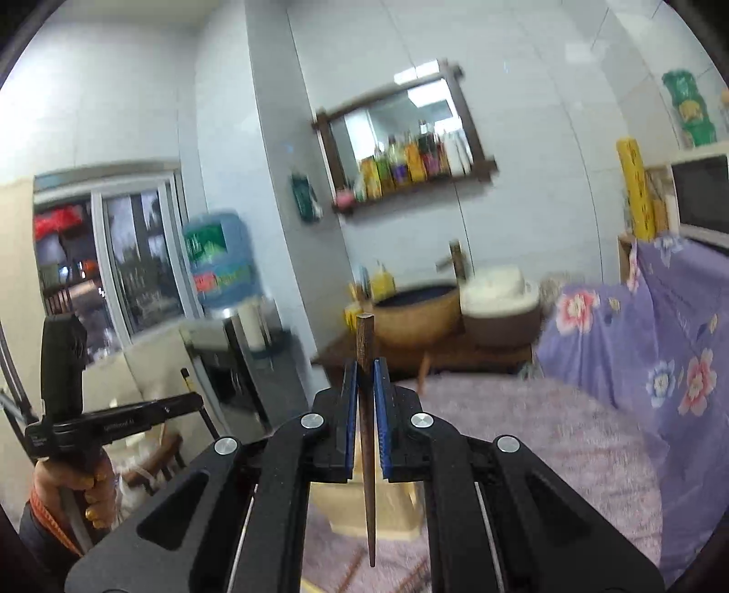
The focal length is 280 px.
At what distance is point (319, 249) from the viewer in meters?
1.209

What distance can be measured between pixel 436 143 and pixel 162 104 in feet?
4.629

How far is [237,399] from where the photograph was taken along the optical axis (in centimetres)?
106.5

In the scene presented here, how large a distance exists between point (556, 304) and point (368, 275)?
2.916 feet

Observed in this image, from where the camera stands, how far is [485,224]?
3.478ft

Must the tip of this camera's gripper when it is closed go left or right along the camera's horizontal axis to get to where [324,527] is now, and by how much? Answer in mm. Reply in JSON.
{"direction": "left", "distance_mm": 63}

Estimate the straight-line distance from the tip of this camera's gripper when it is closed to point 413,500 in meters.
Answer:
0.268

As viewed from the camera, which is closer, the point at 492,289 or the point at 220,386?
the point at 492,289

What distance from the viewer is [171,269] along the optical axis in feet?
3.584

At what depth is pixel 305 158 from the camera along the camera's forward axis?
1181 mm

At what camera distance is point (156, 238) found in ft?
3.383

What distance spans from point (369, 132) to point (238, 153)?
23.96 inches

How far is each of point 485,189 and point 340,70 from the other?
3.143ft

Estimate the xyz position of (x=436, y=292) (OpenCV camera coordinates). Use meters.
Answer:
(0.287, -0.009, 1.101)

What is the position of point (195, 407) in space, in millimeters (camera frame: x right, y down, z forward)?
(-152, 101, 204)

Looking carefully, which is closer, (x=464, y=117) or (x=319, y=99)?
(x=464, y=117)

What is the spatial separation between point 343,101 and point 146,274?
1254 millimetres

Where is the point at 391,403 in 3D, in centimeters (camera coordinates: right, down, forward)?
(0.9, 3.6, 8.7)

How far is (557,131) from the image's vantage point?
0.793 m

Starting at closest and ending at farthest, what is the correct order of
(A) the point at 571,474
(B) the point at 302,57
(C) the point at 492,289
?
(A) the point at 571,474 → (C) the point at 492,289 → (B) the point at 302,57

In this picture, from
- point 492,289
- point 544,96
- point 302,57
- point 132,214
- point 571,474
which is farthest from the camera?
point 302,57

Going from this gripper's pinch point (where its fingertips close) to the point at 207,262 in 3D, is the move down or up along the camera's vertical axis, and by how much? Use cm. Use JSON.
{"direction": "up", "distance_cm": 15.8}

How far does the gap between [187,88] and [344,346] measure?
1680mm

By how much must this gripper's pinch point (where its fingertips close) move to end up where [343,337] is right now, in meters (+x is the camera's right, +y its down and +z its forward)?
(-0.096, 0.151, 1.099)

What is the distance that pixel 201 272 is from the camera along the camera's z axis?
962 millimetres

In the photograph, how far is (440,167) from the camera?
0.969 m
